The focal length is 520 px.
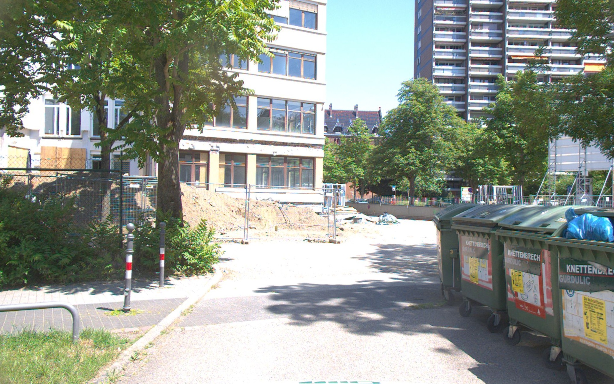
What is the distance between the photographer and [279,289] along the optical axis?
329 inches

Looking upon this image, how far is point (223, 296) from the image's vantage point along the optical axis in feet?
25.2

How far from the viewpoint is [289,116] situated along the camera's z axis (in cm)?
4694

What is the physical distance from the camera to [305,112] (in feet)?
135

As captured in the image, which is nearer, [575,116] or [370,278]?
[370,278]

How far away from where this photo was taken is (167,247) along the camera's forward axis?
946 cm

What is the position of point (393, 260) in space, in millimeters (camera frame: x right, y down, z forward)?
(2150, 1780, 13559)

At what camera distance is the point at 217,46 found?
25.7 feet

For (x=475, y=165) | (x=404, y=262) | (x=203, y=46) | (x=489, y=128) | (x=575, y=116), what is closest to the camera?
(x=203, y=46)

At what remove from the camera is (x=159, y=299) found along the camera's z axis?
6.96 metres

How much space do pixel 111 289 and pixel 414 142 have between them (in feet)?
153

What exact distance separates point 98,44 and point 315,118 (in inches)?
1309

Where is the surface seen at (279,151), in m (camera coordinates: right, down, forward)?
(-2.54, -2.72, 39.88)

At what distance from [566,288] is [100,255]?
7338 millimetres

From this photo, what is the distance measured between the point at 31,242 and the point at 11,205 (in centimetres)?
84

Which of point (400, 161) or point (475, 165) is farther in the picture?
point (475, 165)

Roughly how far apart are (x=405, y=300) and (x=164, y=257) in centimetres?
395

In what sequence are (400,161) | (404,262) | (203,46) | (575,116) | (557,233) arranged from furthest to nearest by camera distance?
(400,161)
(575,116)
(404,262)
(203,46)
(557,233)

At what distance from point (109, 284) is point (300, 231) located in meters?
15.5

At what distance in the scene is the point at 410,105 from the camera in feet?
160

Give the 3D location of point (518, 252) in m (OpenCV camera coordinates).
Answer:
(2.14, 0.63, 5.37)

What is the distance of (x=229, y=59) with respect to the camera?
7.56 meters
